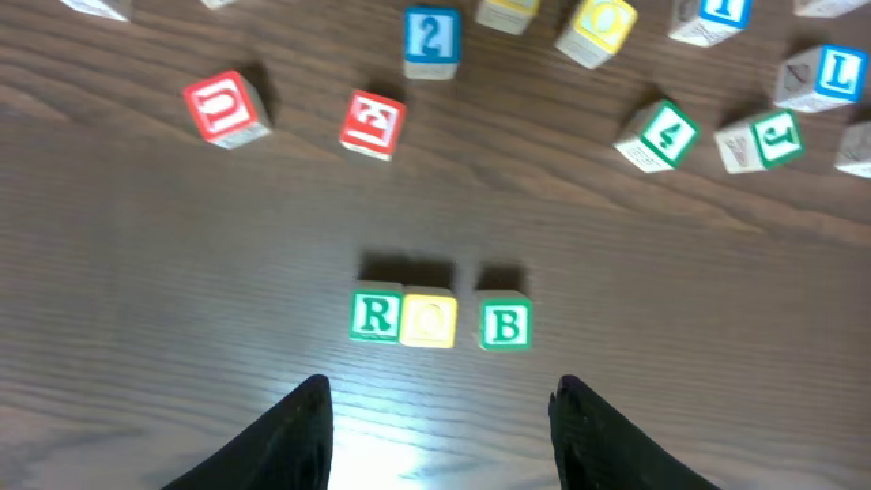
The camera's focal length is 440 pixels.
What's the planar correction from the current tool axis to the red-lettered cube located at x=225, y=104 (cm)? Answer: You'd move 11.4 cm to the left and 3.7 cm up.
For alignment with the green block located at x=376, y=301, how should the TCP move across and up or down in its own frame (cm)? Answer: To center the green block located at x=376, y=301 on the tool axis, the gripper moves 3.5 cm to the left and 6.7 cm down.
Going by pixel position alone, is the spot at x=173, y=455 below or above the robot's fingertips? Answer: In the image, the spot at x=173, y=455 is below the robot's fingertips.
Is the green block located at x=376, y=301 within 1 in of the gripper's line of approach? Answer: no
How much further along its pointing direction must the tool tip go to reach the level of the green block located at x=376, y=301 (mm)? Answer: 142 mm.
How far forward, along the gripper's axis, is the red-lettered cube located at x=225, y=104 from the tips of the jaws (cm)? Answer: Close to 17.3 cm.
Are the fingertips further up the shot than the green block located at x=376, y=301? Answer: No.
